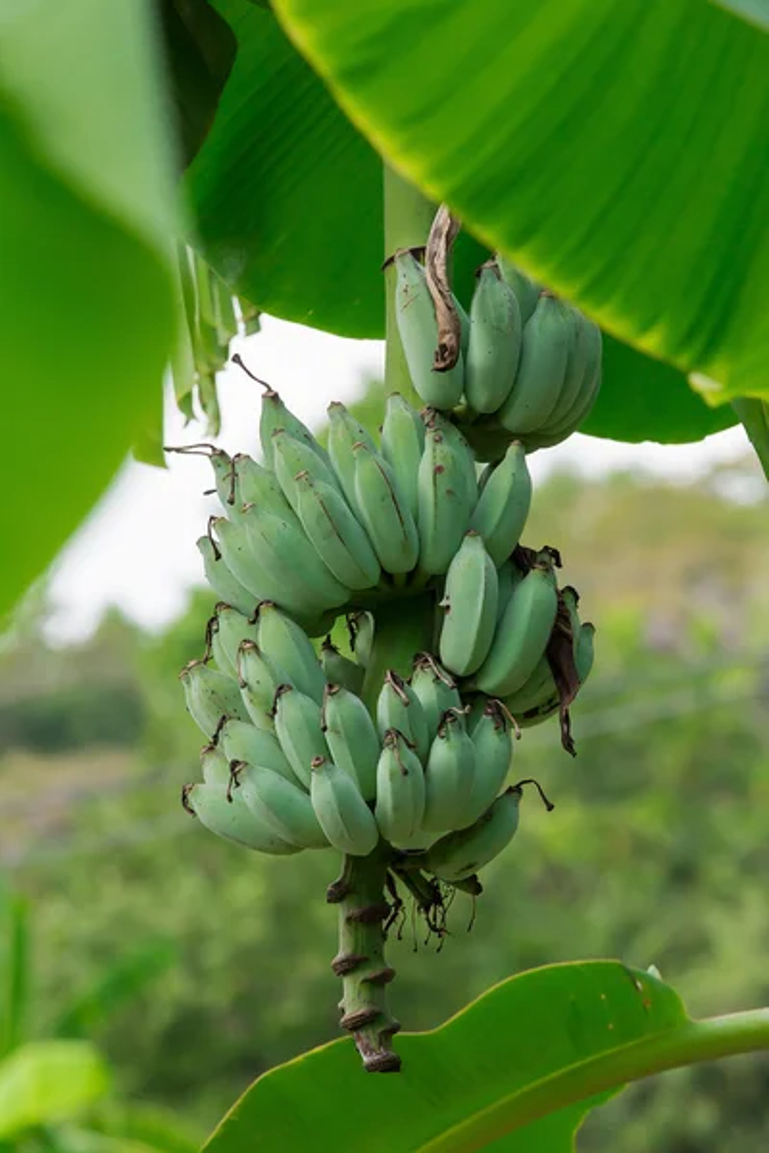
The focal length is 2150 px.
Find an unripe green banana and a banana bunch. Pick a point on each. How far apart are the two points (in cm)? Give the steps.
Unripe green banana: pixel (423, 337), depth ≈ 175.2 cm
Banana bunch: pixel (354, 510), depth ≈ 176.6 cm
Offset across the image ≈ 15.1 cm
Depth offset = 176.6 - 175.2 = 1.4 cm
Straight-line distance = √(offset across the image² + depth offset²) = √(15.1² + 1.4²) = 15.2 cm
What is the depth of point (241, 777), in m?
1.708
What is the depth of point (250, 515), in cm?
173.9
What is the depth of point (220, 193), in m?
2.115
